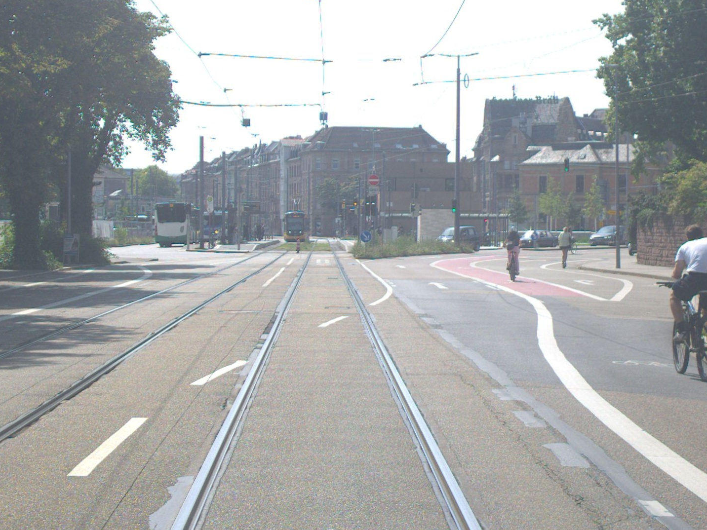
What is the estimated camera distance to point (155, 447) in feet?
38.5

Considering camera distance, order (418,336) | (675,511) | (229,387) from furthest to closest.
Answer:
(418,336) > (229,387) > (675,511)

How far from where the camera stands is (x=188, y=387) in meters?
16.0

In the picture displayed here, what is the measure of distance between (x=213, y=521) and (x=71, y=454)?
2604mm

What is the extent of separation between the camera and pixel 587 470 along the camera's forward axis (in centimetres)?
1079

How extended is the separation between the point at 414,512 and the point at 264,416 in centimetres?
452

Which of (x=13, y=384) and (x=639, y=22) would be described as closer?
(x=13, y=384)

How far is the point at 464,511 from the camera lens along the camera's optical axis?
9414mm

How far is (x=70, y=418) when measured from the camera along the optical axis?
44.1ft

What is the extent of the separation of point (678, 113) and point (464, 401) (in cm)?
6222

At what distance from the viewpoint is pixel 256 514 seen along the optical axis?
9094 millimetres

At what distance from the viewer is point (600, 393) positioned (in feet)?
52.3

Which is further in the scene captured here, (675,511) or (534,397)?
(534,397)

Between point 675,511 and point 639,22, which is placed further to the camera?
point 639,22

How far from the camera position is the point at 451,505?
9424mm

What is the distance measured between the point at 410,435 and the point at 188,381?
15.5ft

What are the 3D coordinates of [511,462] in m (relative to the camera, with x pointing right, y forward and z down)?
(1.03, 11.10, 1.29)

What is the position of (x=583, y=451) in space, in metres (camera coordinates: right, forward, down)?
(1.55, 11.42, 1.25)

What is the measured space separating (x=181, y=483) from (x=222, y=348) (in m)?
10.7

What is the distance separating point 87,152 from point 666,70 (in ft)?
85.6

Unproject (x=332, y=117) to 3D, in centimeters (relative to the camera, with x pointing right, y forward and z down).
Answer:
(-79, 6263, -543)

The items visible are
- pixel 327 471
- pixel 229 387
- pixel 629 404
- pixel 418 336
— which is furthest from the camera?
pixel 418 336

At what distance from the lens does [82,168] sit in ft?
242
